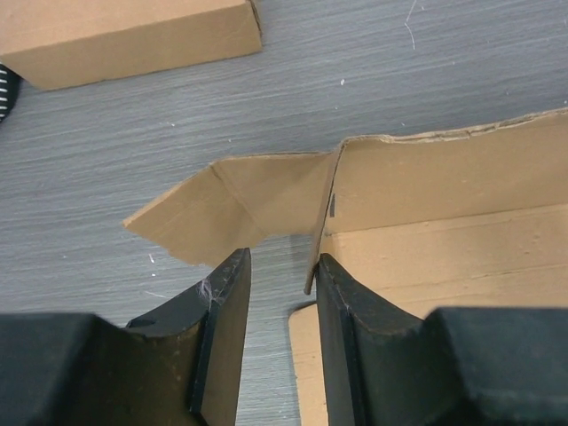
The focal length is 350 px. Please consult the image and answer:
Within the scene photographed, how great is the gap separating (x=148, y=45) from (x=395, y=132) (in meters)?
0.260

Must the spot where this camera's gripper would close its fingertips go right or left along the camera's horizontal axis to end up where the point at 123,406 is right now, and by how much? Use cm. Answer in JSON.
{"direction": "left", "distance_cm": 1.8}

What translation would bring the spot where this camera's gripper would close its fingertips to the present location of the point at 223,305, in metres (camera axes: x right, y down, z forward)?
(-0.014, 0.007, -0.059)

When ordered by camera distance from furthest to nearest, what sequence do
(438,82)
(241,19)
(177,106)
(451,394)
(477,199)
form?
(177,106) > (438,82) > (241,19) > (477,199) > (451,394)

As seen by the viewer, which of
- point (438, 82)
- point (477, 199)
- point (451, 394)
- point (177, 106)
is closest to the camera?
point (451, 394)

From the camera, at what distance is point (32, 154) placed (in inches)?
15.35

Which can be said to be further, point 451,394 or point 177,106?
point 177,106

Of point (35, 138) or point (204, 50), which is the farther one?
point (35, 138)

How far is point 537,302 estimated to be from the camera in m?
0.323

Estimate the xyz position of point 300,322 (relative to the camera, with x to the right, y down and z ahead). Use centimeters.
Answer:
(1.6, 10.7, 34.5)

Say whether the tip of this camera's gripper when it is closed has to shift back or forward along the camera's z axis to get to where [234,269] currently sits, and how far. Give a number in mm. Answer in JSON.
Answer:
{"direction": "back", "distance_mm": 32}

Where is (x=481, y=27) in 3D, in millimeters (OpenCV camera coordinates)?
(198, -188, 345)

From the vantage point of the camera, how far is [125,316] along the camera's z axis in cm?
36.5

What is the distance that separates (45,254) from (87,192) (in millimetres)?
83

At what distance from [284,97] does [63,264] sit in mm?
300

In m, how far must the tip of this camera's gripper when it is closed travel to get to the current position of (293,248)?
0.202

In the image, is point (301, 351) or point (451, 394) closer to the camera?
point (451, 394)

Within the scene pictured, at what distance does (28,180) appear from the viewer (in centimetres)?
38.8

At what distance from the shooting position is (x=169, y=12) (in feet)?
1.035

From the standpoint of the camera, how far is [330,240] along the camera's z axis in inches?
13.63

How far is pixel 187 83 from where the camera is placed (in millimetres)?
375

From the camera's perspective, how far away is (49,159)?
38.7cm

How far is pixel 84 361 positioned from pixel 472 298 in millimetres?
361

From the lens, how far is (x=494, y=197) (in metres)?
0.277

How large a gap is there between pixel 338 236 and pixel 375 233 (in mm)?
37

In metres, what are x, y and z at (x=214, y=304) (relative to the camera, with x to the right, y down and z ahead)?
(-0.018, 0.023, 0.088)

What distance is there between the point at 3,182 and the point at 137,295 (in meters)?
0.208
